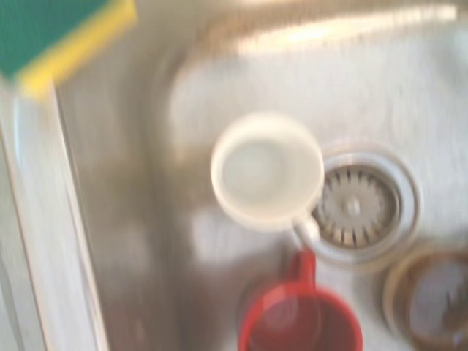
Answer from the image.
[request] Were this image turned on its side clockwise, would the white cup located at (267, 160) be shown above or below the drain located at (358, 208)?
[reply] above
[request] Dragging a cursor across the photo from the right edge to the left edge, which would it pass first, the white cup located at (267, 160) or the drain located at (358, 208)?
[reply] the drain
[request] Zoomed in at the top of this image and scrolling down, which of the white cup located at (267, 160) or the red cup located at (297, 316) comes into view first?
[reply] the white cup
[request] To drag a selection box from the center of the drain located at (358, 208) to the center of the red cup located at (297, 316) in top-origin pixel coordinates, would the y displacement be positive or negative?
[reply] positive
